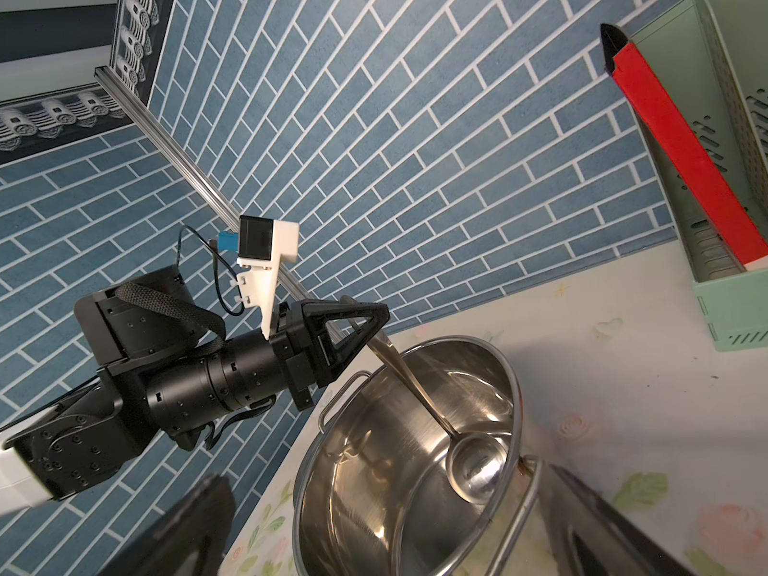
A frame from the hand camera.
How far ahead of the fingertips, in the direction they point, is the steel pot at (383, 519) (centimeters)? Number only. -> 19.7
